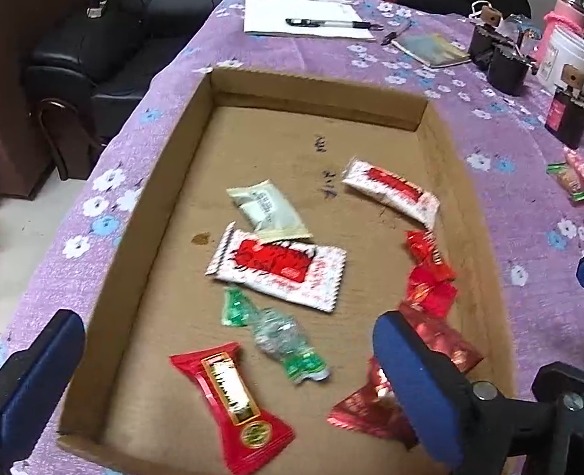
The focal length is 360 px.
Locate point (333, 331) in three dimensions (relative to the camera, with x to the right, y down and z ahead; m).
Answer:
(0.024, 0.052, 0.195)

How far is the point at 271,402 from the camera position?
0.169m

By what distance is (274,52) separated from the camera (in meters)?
0.400

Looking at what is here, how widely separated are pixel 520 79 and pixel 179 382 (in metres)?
0.526

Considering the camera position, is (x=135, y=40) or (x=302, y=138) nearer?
(x=302, y=138)

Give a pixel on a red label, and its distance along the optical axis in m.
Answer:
(276, 265), 0.202 m

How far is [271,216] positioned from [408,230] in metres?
0.100

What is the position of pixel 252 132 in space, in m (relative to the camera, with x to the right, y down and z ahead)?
(-0.032, -0.089, 0.295)

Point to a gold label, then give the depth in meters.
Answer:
(235, 403), 0.149 meters

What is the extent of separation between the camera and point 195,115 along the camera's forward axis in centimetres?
26.9

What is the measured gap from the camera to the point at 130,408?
0.511 ft

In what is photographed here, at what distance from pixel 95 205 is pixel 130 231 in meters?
0.067

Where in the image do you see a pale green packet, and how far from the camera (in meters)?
[270, 209], 0.218 meters

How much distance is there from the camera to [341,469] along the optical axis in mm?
151

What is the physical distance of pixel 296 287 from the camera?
199 mm

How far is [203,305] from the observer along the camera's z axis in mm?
197

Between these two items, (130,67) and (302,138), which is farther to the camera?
(130,67)

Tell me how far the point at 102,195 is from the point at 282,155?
0.140 m

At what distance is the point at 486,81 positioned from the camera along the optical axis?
43.3 centimetres

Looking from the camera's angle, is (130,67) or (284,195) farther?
(130,67)
